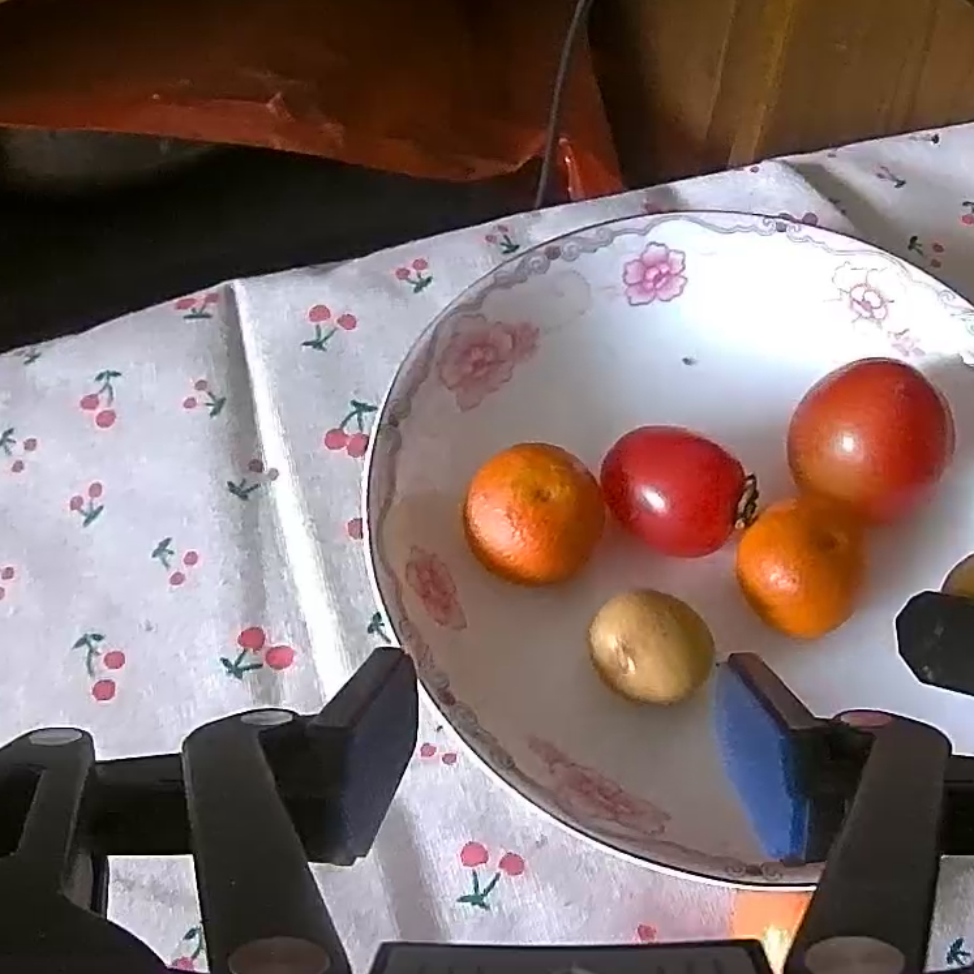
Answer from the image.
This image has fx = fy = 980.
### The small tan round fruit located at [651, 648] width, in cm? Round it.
3 cm.

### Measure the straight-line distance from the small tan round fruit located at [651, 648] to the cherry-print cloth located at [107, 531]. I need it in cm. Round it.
14 cm.

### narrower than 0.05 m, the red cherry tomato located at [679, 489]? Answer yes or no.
Yes.

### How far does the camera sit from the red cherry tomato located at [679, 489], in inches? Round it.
9 in.

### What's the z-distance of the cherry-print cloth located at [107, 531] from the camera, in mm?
235 mm.

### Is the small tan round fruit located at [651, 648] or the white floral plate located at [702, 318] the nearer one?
The small tan round fruit.

